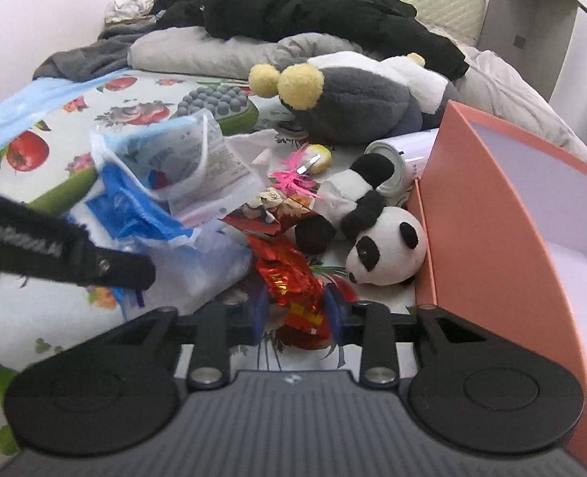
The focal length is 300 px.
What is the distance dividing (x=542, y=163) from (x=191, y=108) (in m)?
0.386

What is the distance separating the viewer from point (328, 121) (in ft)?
0.983

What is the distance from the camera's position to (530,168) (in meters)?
0.225

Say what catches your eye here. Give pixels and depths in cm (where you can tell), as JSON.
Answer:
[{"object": "orange box", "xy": [485, 227], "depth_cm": 13.5}, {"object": "small panda plush", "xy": [373, 231], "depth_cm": 19.5}, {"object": "white can", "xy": [397, 163]}, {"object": "red foil wrapper", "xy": [293, 287], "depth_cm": 14.5}]

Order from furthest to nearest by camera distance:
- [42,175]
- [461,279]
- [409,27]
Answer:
1. [409,27]
2. [42,175]
3. [461,279]

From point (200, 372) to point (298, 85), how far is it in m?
0.273

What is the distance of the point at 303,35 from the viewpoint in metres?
0.460

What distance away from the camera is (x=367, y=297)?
0.692 ft

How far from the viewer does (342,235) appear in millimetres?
233

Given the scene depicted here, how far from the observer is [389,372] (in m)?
0.059

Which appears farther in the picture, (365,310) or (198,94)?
(198,94)

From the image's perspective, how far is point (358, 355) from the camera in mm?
178

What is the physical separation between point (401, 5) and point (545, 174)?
0.739m

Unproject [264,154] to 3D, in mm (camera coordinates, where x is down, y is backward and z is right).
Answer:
(-79, -269, -27)

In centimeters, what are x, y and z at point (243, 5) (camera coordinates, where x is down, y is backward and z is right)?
(-48.6, -47.6, -10.7)

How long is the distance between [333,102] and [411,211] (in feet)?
0.437

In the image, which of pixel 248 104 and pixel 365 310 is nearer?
pixel 365 310

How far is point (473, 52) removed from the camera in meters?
0.818
